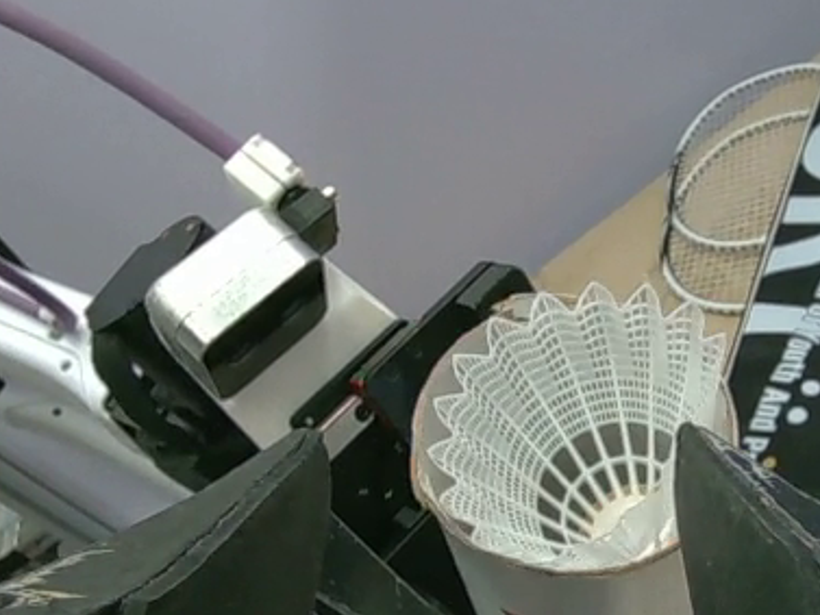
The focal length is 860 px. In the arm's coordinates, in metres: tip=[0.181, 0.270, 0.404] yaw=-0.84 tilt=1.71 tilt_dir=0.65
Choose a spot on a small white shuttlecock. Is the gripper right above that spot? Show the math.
Small white shuttlecock: at (564, 416)
Where the gripper would land: (588, 550)
Error right in the picture ≈ 0.000 m
Error up in the picture ≈ 0.032 m
Picture right, in the arm's axes = (cos(yaw), sin(yaw)) = (cos(-0.84), sin(-0.84)) = (0.667, -0.745)
Picture up, in the arm's axes = (-sin(yaw), cos(yaw)) = (0.745, 0.667)
Move = error right × picture right + error up × picture up = 0.000 × (0.667, -0.745) + 0.032 × (0.745, 0.667) = (0.024, 0.021) m
New position = tip + move = (0.181, 0.270) + (0.024, 0.021) = (0.205, 0.291) m
Distance to move = √(0.024² + 0.021²) = 0.032 m
Lined up (within 0.02 m)? 0.032 ≥ 0.02, so no
